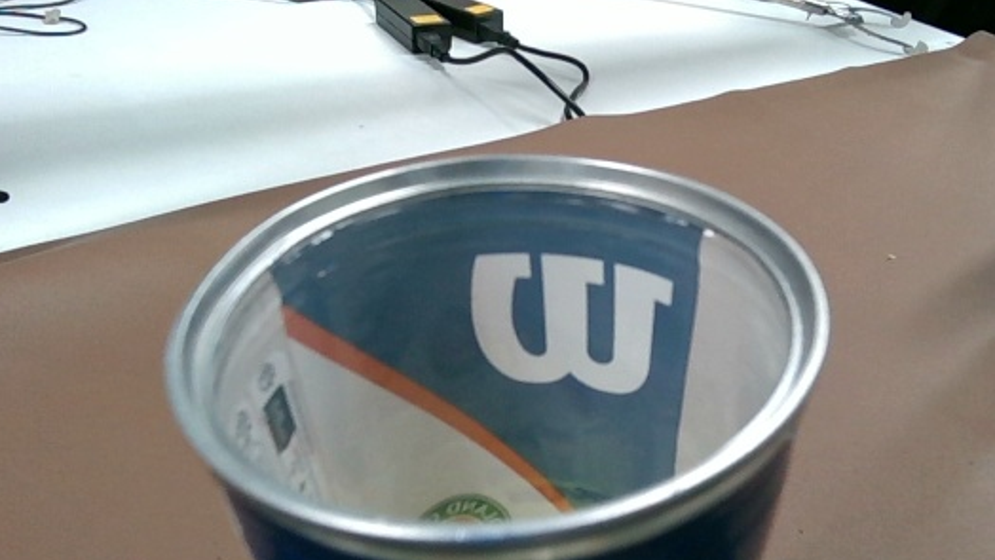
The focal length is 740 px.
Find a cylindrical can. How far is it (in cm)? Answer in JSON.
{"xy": [487, 393], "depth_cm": 14.8}
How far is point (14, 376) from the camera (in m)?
0.34
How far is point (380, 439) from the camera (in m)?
0.14
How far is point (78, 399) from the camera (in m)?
0.33
